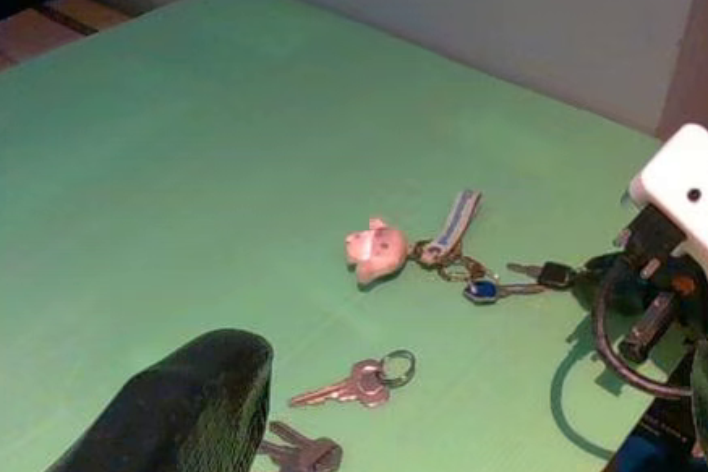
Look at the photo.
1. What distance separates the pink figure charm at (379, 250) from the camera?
about 15.3 in
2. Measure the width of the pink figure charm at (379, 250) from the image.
about 1.4 in
